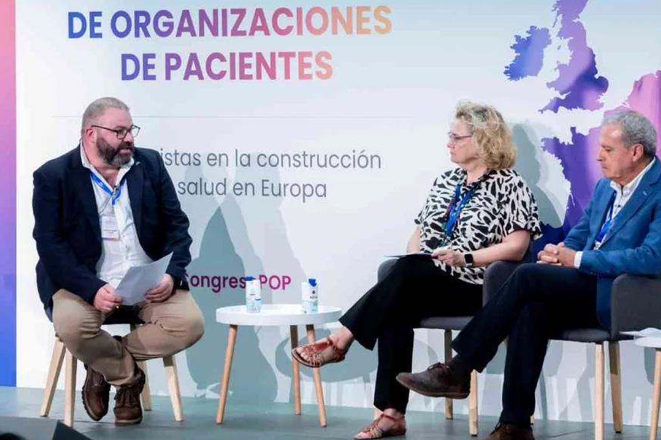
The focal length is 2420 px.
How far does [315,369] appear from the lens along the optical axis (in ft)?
34.8

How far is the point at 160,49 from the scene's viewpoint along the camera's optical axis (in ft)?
40.5

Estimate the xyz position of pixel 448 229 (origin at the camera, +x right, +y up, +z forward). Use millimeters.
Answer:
(518, -42, 10661)

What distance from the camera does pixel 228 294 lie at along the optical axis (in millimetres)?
12195

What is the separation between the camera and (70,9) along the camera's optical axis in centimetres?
1262

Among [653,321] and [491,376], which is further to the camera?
[491,376]

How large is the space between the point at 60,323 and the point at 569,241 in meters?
2.24

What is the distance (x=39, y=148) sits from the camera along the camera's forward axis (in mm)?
12678

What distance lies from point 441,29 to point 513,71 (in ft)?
1.54

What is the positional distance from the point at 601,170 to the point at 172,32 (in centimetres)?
276

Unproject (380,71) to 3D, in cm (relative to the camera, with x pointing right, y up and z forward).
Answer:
(24, 71, 1156)

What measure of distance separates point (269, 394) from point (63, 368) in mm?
1340

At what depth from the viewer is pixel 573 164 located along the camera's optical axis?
35.9 ft

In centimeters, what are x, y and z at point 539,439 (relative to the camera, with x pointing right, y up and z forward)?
(87, -92, 1010)

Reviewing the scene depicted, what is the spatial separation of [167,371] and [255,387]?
1.20 m

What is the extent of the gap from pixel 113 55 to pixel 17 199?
955mm

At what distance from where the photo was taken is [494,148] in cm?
1057

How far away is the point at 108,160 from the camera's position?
1089 centimetres

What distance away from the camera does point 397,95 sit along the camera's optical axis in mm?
11508
